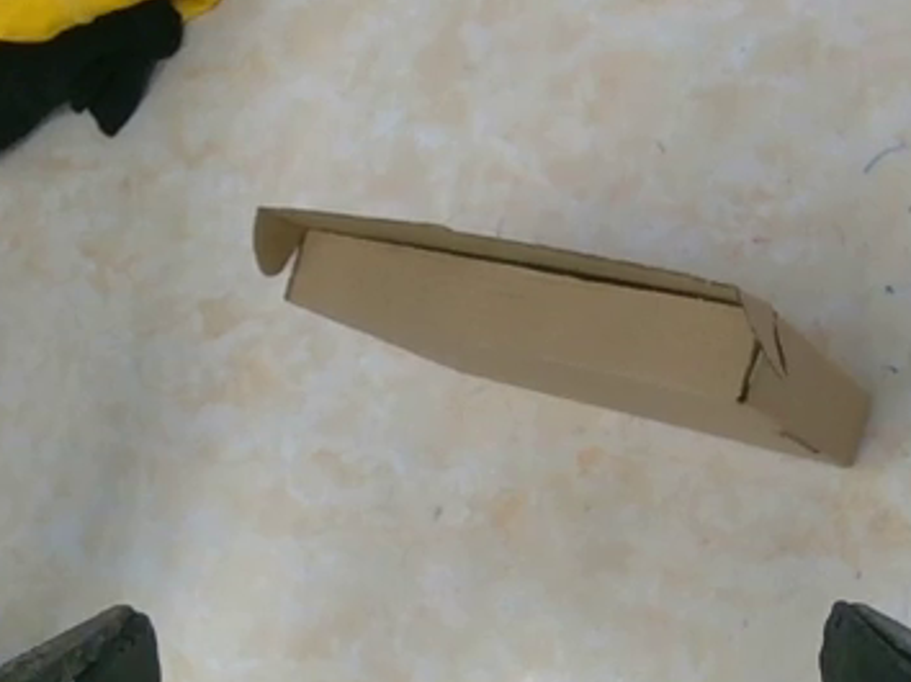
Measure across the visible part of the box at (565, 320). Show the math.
Actual size ≈ 24.2 cm
Edges: (255, 244), (864, 395)
Size in the image = √((864 − 255)² + (395 − 244)²) = 627 px
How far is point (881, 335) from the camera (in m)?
0.457
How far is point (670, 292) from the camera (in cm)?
35.4
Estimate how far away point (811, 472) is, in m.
0.462
